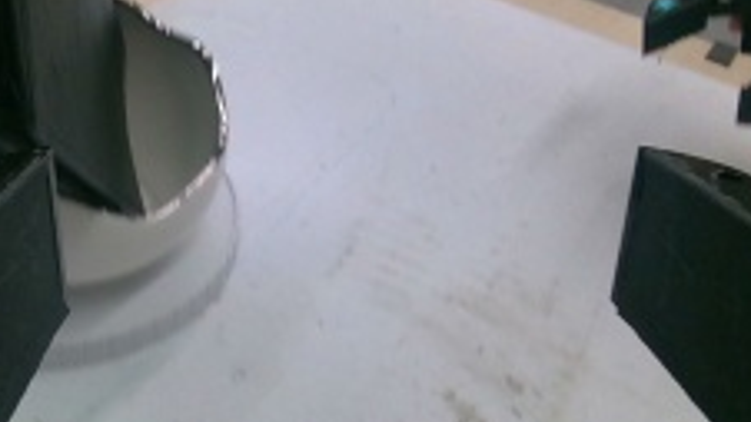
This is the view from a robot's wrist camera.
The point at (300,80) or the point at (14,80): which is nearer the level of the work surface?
the point at (300,80)
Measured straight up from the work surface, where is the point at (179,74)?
7.9 centimetres
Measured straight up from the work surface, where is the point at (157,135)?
5.0 centimetres
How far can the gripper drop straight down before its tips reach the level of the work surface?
18.2 centimetres
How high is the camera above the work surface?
25.5 centimetres
